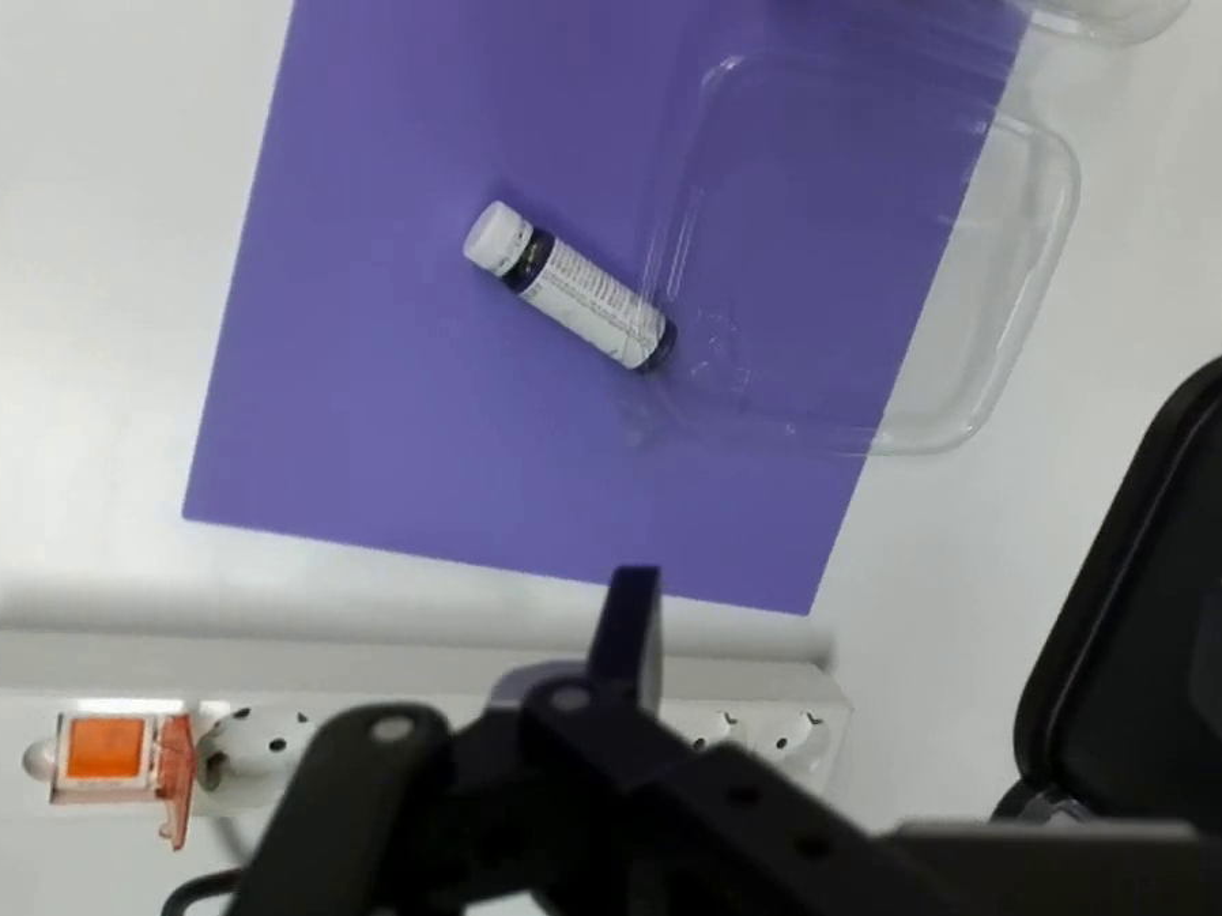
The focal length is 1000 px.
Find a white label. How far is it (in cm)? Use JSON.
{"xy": [574, 290], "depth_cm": 34.3}
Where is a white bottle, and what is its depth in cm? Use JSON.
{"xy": [515, 249], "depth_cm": 33.3}
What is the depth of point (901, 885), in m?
0.078
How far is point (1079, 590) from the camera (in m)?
0.535
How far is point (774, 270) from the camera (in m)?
0.399
